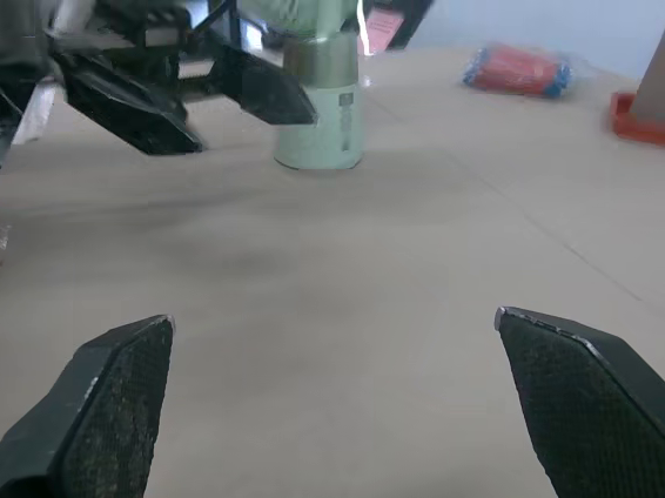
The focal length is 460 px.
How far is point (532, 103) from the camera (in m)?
0.52
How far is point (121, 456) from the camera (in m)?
0.07
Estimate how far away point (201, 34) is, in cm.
20.9
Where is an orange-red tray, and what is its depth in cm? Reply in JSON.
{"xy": [645, 134], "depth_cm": 41.8}
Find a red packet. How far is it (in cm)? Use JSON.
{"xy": [516, 69], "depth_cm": 52.1}
